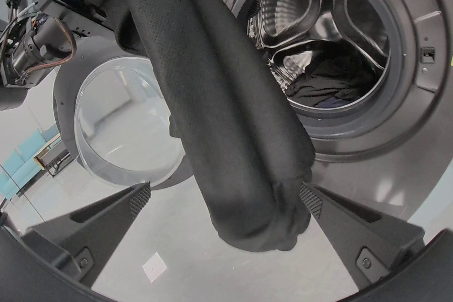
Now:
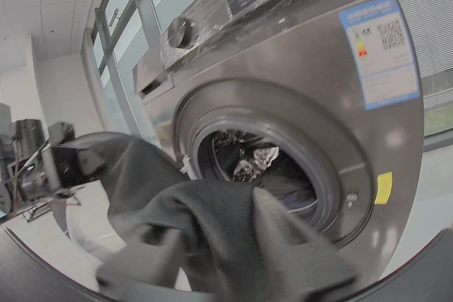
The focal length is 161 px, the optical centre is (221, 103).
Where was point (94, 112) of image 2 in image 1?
hidden
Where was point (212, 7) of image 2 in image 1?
out of view
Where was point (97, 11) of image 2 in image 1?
out of view
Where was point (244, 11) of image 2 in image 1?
out of view
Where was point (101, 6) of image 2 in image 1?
out of view
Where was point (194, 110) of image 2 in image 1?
out of view
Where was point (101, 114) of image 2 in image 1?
hidden
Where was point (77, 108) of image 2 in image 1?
hidden
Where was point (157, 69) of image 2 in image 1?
out of view
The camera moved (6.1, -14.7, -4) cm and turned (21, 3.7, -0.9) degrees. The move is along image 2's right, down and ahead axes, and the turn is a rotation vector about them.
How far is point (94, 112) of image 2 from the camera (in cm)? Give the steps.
Match in image 1: hidden, so can't triangulate
Depth by eye ≈ 259.1 cm
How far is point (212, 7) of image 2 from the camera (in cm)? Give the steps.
Match in image 1: out of view, so can't triangulate
Depth by eye ≈ 21.7 cm
